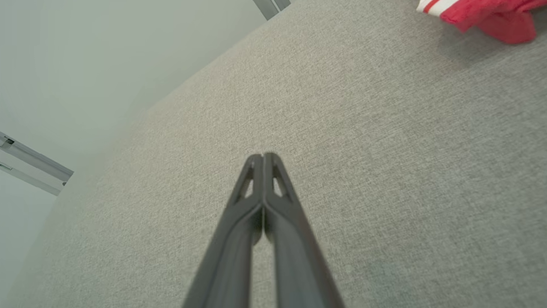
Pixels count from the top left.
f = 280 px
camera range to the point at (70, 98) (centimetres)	82.3
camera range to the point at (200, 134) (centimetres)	31.8
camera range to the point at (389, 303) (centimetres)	14.9
